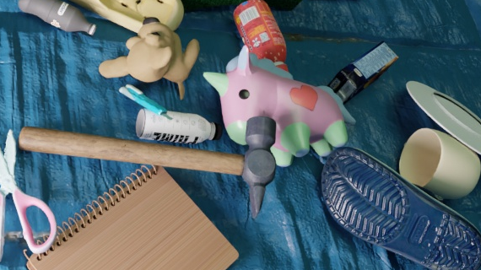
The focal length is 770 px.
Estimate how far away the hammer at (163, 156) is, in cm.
97.6
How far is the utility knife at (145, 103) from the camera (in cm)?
102.7
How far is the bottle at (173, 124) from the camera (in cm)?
105.3
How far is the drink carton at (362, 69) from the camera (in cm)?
125.4
